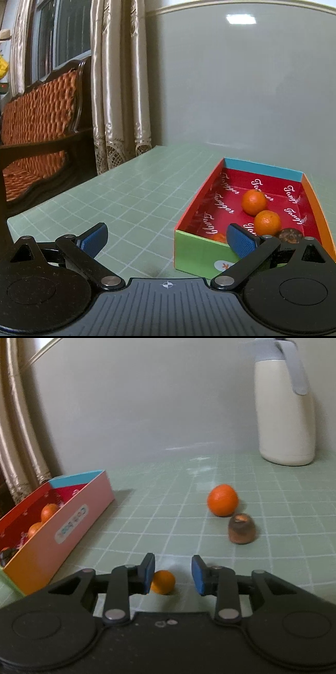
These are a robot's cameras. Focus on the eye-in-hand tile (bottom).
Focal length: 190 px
- foreground pick, the brown fruit seen at (x=242, y=528) vs the cream thermos jug seen at (x=286, y=416): the brown fruit
- the surface at (x=217, y=428) depth estimate: 17.5 inches
- line length the cream thermos jug seen at (x=286, y=416) to the box seen at (x=60, y=528): 15.4 inches
- relative depth the surface at (x=209, y=478) wrt the small orange seen at (x=162, y=582): 7.5 inches
- Distance (the brown fruit seen at (x=242, y=528), the small orange seen at (x=162, y=582)): 3.5 inches
